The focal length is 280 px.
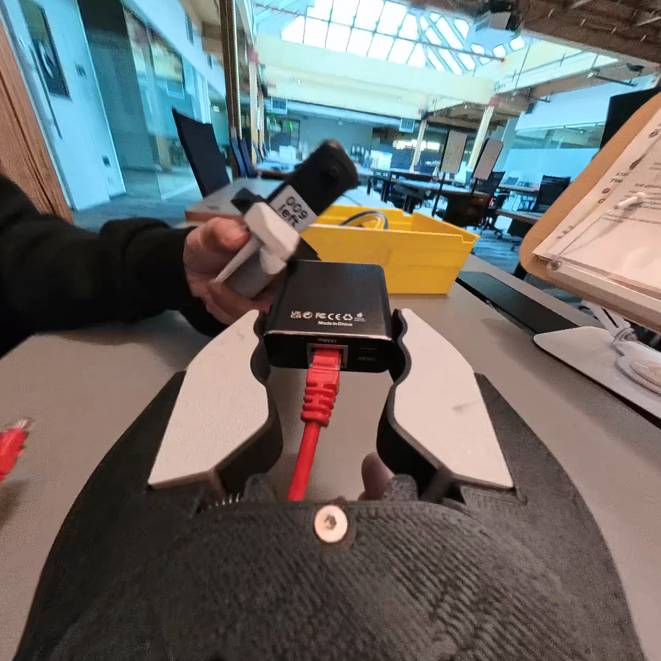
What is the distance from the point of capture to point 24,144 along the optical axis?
2.057ft

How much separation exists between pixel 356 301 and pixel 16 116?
96.8 cm

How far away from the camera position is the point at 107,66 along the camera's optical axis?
3.96 m

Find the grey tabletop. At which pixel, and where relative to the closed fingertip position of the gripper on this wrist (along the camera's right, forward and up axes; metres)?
(89, 357), offset (-0.219, 0.107, -0.033)

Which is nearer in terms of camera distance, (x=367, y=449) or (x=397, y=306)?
(x=367, y=449)

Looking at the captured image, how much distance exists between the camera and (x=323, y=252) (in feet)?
1.26

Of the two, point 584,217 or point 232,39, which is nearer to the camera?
point 584,217

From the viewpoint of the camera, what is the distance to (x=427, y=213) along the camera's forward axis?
13.842ft

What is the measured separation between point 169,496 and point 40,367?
277 millimetres

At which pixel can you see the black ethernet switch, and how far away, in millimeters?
(327,314), 116 millimeters

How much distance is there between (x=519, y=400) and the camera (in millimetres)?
268

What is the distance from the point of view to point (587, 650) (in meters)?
0.04

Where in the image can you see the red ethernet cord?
[314, 411]

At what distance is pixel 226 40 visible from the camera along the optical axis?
3.82 m

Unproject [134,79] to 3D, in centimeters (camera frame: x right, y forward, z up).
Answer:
(-291.0, 411.5, 372.7)

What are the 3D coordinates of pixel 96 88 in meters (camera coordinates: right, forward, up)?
(-3.278, 3.886, 3.394)

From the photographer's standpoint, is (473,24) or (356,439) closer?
(356,439)

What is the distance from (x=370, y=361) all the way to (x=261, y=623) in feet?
0.28

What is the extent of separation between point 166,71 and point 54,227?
6.74 m

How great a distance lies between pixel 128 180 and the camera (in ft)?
15.16
